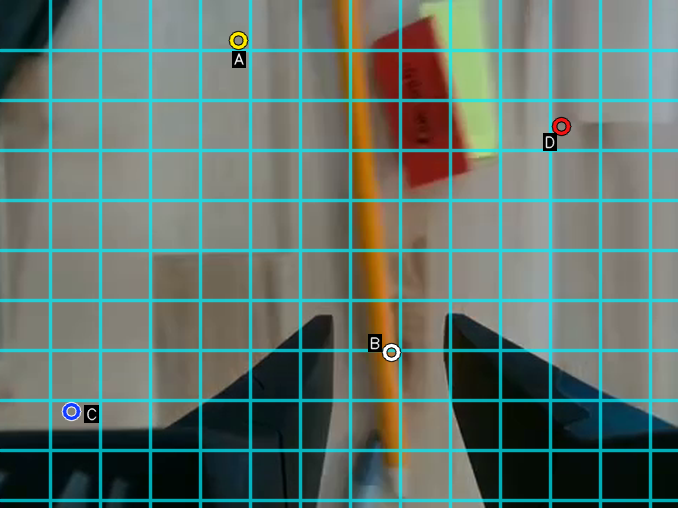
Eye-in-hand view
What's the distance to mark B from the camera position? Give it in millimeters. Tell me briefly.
About 145 mm from the camera.
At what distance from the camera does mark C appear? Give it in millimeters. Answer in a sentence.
The depth is 140 mm.
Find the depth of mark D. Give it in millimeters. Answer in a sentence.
I'd estimate 147 mm.
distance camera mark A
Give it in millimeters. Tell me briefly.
Roughly 140 mm from the viewpoint.
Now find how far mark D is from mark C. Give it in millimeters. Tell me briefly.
179 mm
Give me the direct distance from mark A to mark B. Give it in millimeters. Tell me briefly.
Just about 107 mm.
